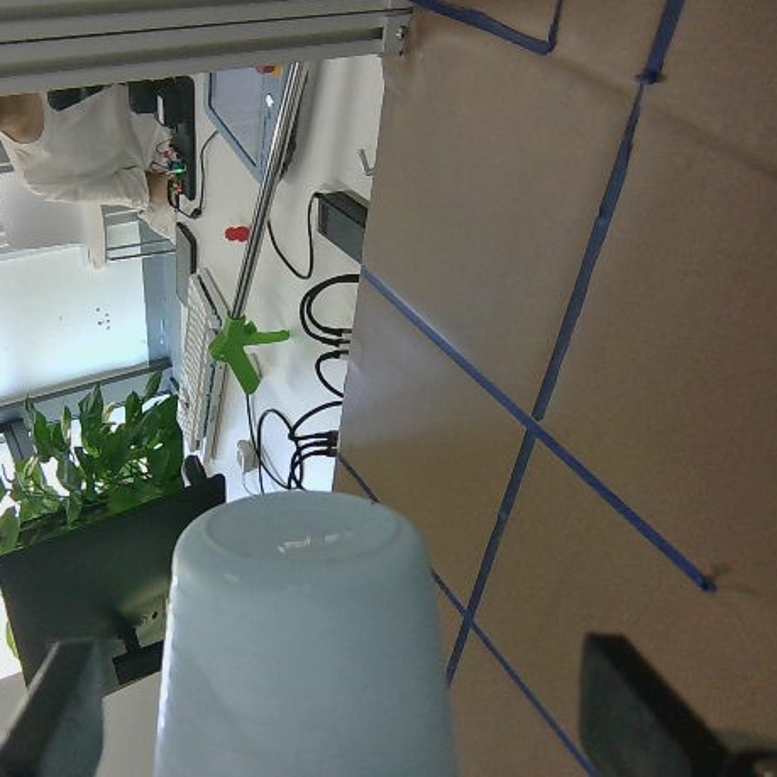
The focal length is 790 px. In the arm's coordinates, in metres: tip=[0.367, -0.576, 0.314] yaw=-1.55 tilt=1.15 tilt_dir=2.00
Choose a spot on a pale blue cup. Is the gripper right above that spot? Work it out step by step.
Pale blue cup: at (292, 642)
Spot straight below the gripper: (335, 654)
Error right in the image ≈ 0.002 m
Error up in the image ≈ 0.012 m
Image right, in the arm's axes = (cos(yaw), sin(yaw)) = (cos(-1.55), sin(-1.55)) = (0.021, -1.000)
Image up, in the arm's axes = (-sin(yaw), cos(yaw)) = (1.000, 0.021)
Move = error right × image right + error up × image up = 0.002 × (0.021, -1.000) + 0.012 × (1.000, 0.021) = (0.012, -0.002) m
New position = tip + move = (0.367, -0.576) + (0.012, -0.002) = (0.379, -0.578) m
Distance to move = √(0.012² + (-0.002)²) = 0.012 m
Lined up (within 0.02 m)? 0.012 < 0.02, so yes
